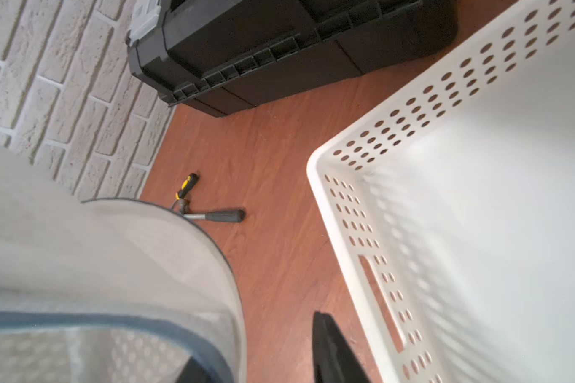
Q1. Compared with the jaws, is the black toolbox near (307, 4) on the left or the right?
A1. Easy: right.

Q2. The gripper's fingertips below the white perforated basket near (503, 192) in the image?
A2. Yes.

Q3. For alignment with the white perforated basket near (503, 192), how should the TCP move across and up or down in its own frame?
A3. To line the gripper up with the white perforated basket near (503, 192) in its own frame, it should move 18.5 cm right and 3.0 cm down.

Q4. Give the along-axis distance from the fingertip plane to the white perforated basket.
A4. About 13.8 cm, forward only.

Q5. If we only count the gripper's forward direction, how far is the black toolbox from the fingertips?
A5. About 22.5 cm.

